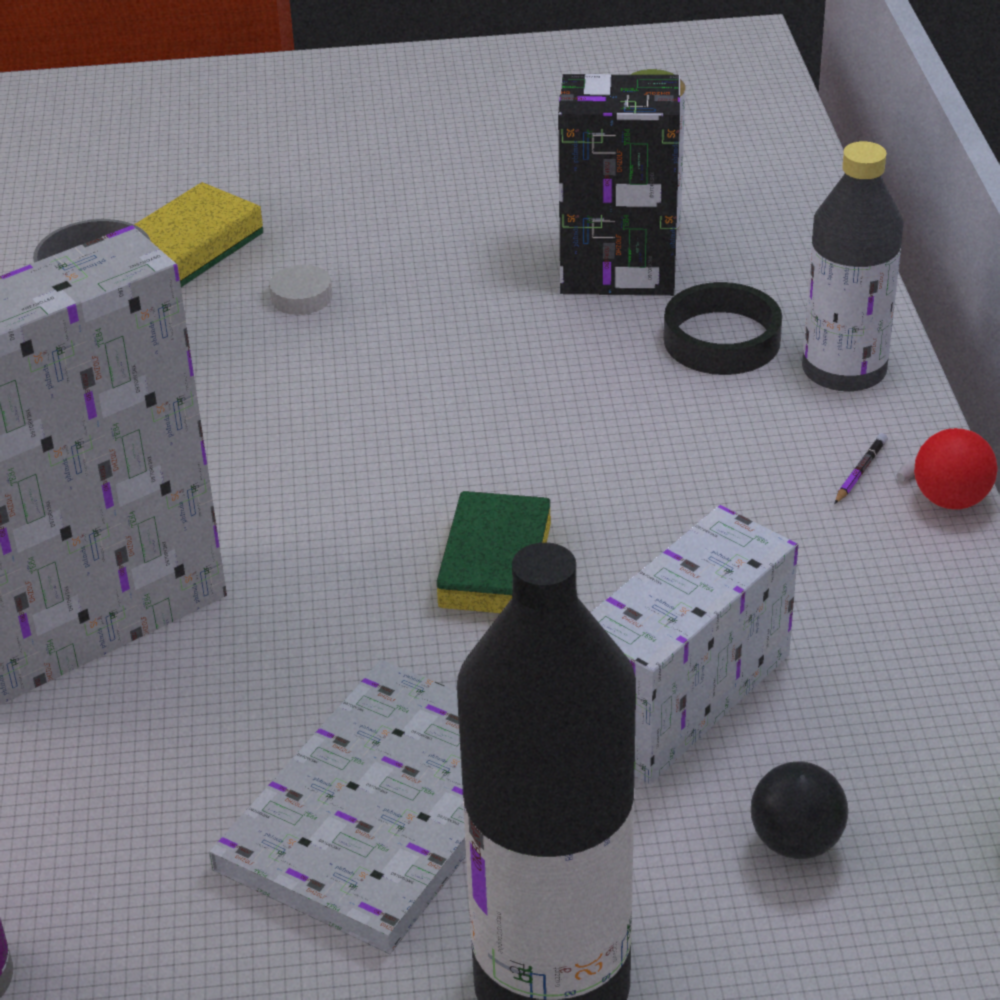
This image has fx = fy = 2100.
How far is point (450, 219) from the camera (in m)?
1.788
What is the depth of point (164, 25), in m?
2.234
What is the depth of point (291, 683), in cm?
136.4
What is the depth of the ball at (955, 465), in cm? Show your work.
Physical size: about 5.6 cm
Edge pixels: (955, 428), (955, 509)
Size in pixels = 509 - 428 = 81 px
Depth = focal length * physical size / size in pixels = 2100 * 5.6 / 81 = 145.2 cm
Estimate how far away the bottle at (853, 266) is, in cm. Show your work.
Physical size: about 19.3 cm
Edge pixels: (843, 390), (865, 142)
Size in pixels = sqrt((865 - 843)^2 + (390 - 142)^2) = 249 px
Depth = focal length * physical size / size in pixels = 2100 * 19.3 / 249 = 162.8 cm
